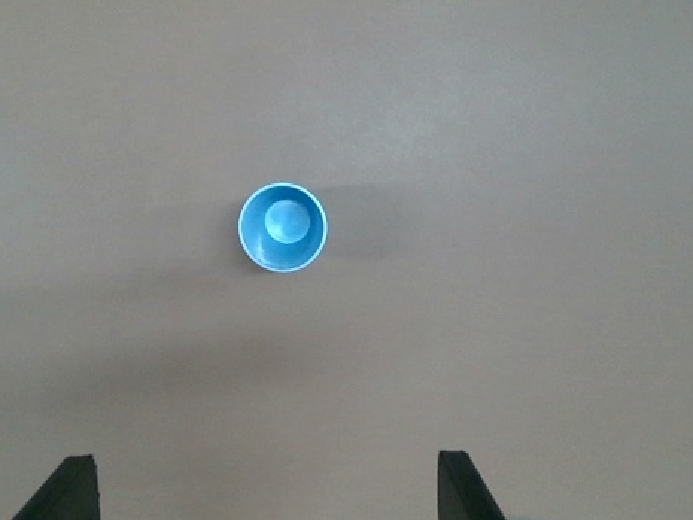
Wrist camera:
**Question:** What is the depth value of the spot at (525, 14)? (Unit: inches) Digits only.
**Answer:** 23.2

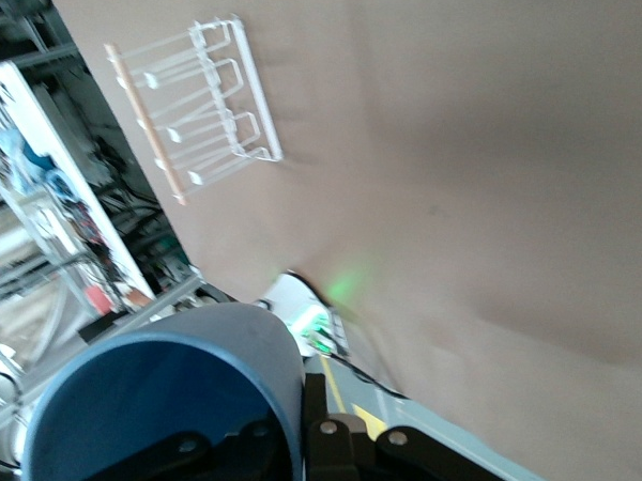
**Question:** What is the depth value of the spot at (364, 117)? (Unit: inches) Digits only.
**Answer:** 21.8

